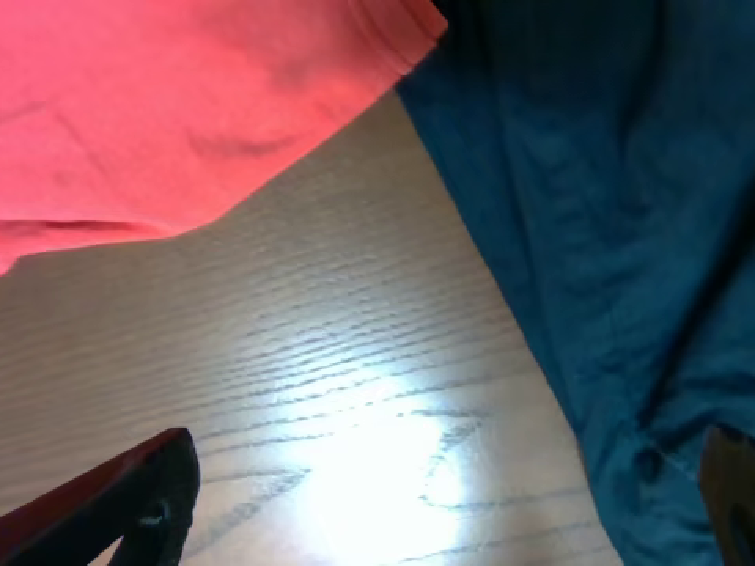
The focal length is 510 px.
> Is the left half of the image free of the part of the navy garment located at (691, 147)?
yes
> Would rotating the camera to the right push the navy garment located at (691, 147) further from the centre of view?
no
